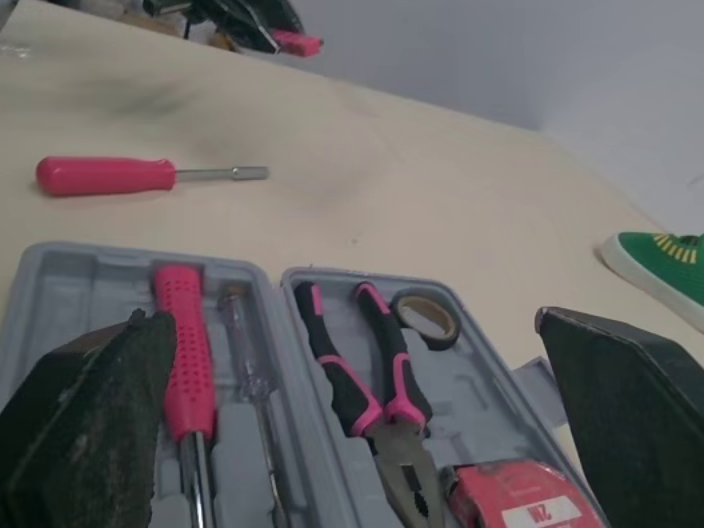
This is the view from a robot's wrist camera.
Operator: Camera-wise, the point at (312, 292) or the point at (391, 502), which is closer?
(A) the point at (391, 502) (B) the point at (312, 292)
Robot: A
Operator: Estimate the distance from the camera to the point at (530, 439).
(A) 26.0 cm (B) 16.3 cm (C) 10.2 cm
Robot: A
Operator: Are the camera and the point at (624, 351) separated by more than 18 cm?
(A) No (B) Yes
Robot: A
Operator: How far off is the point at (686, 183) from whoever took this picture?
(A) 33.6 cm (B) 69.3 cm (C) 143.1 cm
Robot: B
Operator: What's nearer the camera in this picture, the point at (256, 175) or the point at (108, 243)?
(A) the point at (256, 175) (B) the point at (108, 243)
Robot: B
